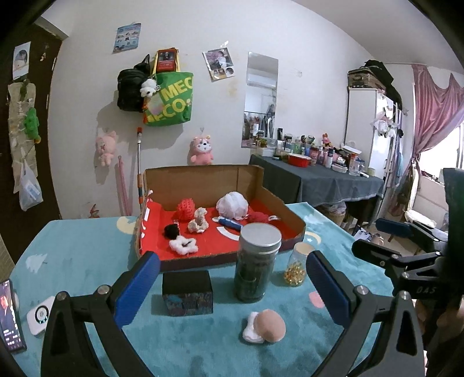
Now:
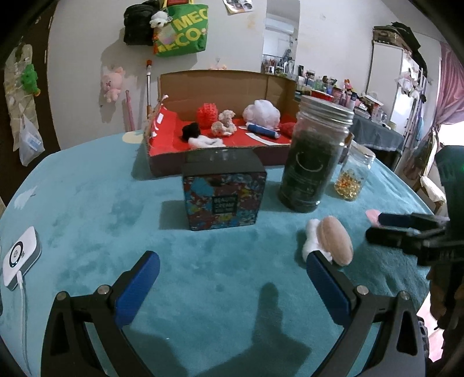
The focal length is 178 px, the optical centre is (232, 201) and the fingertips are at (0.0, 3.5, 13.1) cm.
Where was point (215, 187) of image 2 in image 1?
[182, 298]
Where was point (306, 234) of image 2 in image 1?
[247, 322]
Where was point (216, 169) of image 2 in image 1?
[181, 289]
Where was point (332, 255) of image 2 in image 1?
[263, 337]
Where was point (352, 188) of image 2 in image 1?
[298, 276]
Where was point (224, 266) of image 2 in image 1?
[191, 339]
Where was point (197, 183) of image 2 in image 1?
[171, 296]
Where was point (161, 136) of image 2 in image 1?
[148, 235]
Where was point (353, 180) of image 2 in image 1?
[298, 270]
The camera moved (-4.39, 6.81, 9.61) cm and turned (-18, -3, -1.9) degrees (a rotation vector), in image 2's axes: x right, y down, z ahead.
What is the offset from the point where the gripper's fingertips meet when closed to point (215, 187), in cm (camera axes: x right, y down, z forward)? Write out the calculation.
In image 1: (182, 298)
Lens distortion: too large to triangulate
Depth ≈ 13.9 cm
Right of the camera = (x - centre x) · depth / focal length = (215 - 232) · 13.9 / 178 = -1.3 cm
Down from the camera = (y - centre y) · depth / focal length = (187 - 201) · 13.9 / 178 = -1.1 cm
Offset = (right, down, depth) - fingertips = (-1.3, -1.1, 13.9) - (0.0, 3.5, 13.1) = (-1.3, -4.6, 0.8) cm
Would the fingertips close on that exact spot? no
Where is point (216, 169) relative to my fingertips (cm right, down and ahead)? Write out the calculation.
In image 1: (181, 289)
Lens distortion: too large to triangulate
Depth ≈ 13.6 cm
Right of the camera = (x - centre x) · depth / focal length = (216 - 232) · 13.6 / 178 = -1.2 cm
Down from the camera = (y - centre y) · depth / focal length = (169 - 201) · 13.6 / 178 = -2.4 cm
Offset = (right, down, depth) - fingertips = (-1.2, -2.4, 13.6) - (0.0, 3.5, 13.1) = (-1.2, -5.9, 0.5) cm
Would the fingertips close on that exact spot? no
